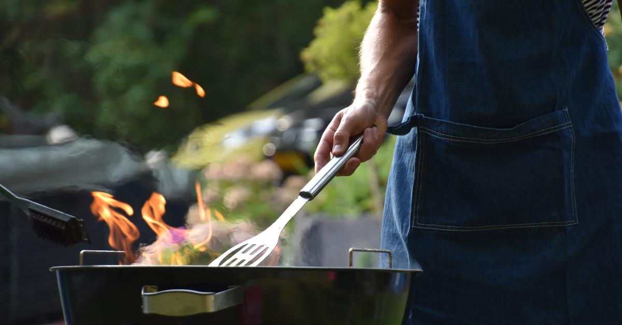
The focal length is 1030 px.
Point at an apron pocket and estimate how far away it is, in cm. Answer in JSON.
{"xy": [494, 175], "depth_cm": 169.1}
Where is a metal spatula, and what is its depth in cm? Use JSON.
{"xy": [272, 232], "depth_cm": 161.8}
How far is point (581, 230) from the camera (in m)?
1.679
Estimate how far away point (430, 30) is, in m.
1.769
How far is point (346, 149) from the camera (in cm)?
170.9
